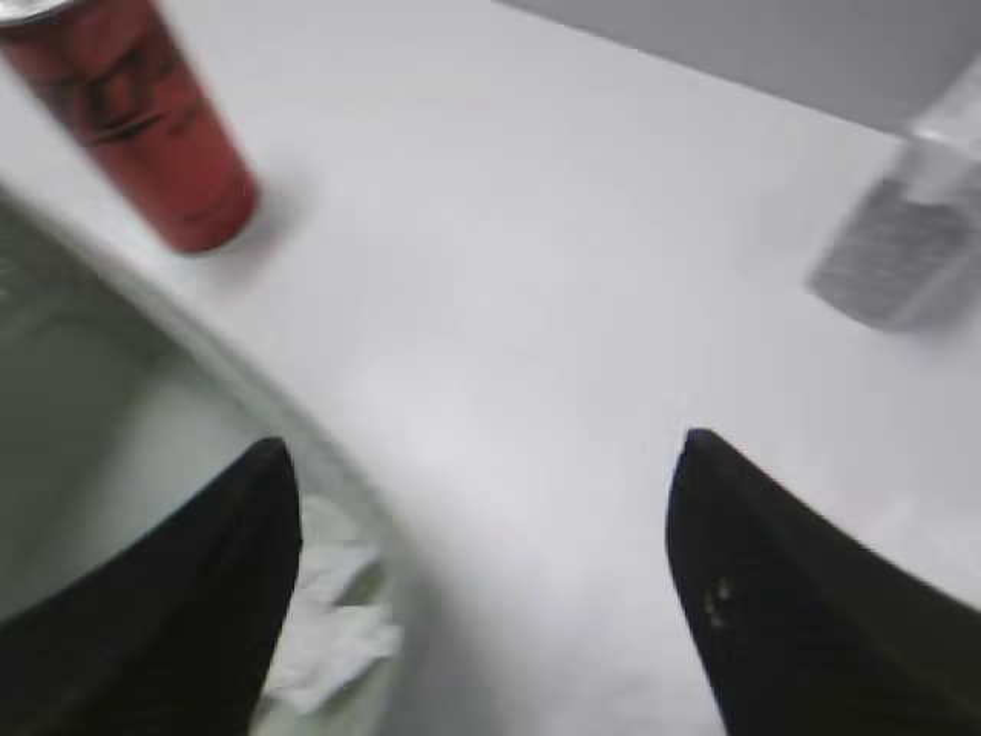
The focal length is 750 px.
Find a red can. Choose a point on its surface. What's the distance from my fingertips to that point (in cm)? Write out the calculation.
Where the fingertips would meet: at (486, 498), depth ≈ 12.1 cm
Red can: at (147, 123), depth ≈ 25.7 cm
Forward = object depth - fingertip depth = 25.7 - 12.1 = 13.6 cm
Right of the fingertips ≈ -11.6 cm
Down from the fingertips ≈ -9.9 cm
Distance = √(forward² + right² + down²) = √(13.6² + (-11.6)² + (-9.9)²) = 20.4 cm
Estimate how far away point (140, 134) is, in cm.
25.9
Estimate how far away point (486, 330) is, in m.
0.323
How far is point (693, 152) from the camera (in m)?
0.345
